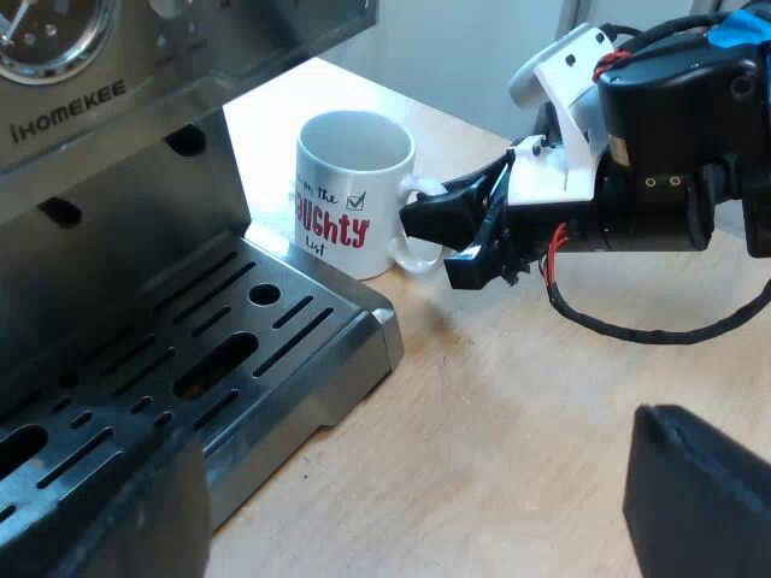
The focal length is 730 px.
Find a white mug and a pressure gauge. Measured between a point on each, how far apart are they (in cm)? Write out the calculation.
White mug: pixel (352, 193), depth ≈ 46.0 cm
Pressure gauge: pixel (48, 30), depth ≈ 19.9 cm
Offset across the image ≈ 6.7 cm
Depth offset = 46.0 - 19.9 = 26.1 cm
Straight-line distance = sqrt(offset across the image^2 + depth offset^2) = sqrt(6.7^2 + 26.1^2) = 26.9 cm
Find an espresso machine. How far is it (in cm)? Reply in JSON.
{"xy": [84, 108], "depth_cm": 21.8}
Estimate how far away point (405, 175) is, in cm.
47.6
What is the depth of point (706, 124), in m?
0.319
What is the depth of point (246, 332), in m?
0.412
